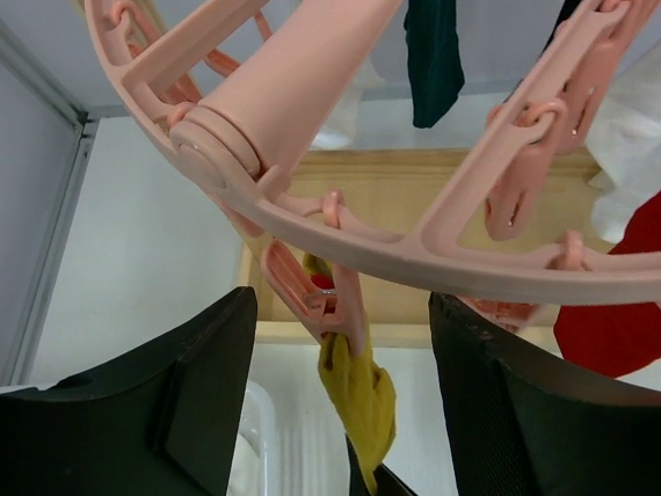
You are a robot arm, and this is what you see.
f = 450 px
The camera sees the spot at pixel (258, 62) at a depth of 119 millimetres.
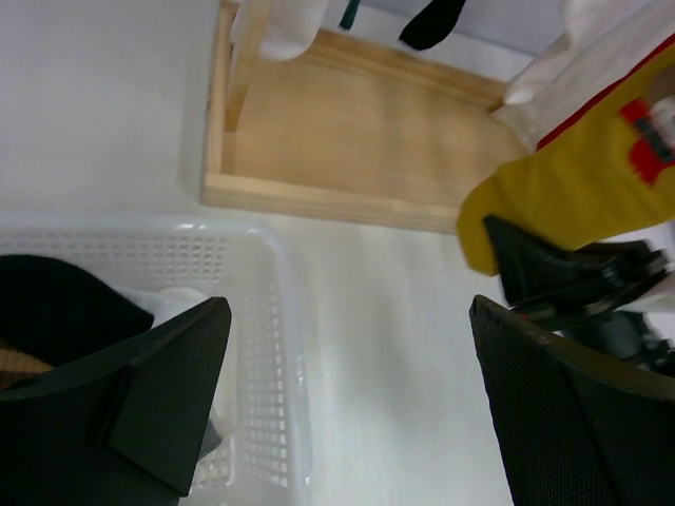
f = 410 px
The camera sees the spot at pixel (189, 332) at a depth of 116 millimetres.
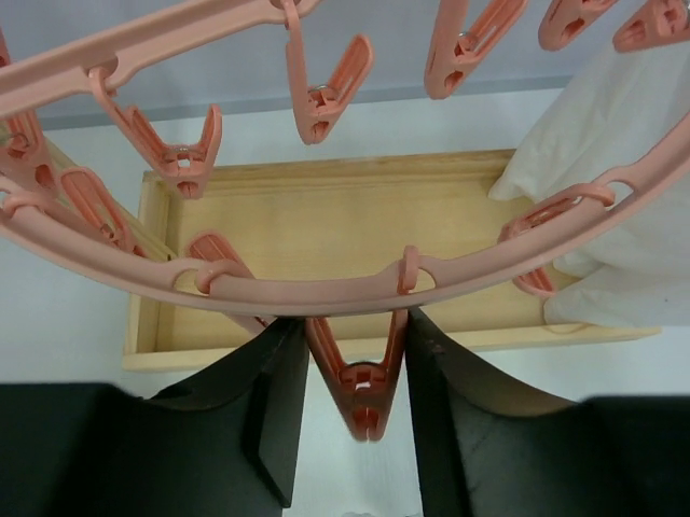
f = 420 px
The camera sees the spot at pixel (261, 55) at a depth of 549 millimetres.
